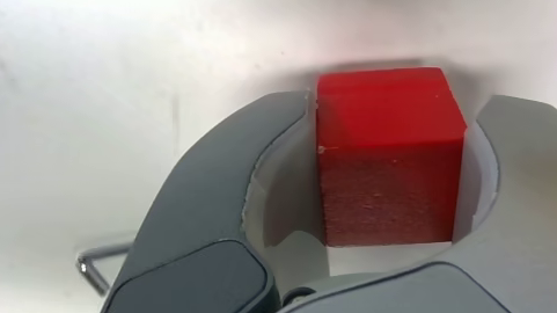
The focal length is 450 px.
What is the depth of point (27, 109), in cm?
17.5
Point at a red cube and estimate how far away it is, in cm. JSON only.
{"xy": [390, 125], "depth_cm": 12.0}
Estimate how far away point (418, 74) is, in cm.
14.6
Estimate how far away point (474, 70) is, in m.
0.171
